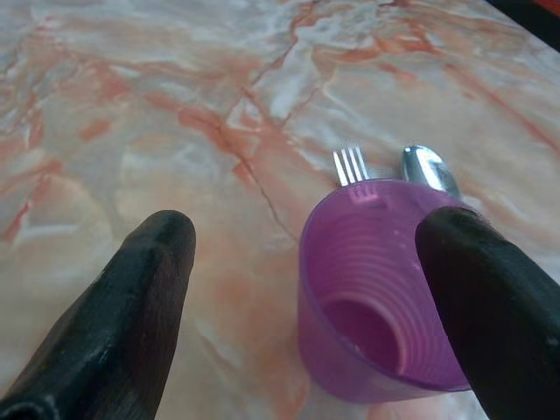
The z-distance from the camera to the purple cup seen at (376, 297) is 17.5 cm.
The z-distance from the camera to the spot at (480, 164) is 27.8 cm.
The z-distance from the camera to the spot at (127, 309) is 6.1 cm.
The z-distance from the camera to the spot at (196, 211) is 22.2 cm.
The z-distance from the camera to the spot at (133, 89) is 29.7 cm.
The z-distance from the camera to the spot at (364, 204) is 13.1 cm.
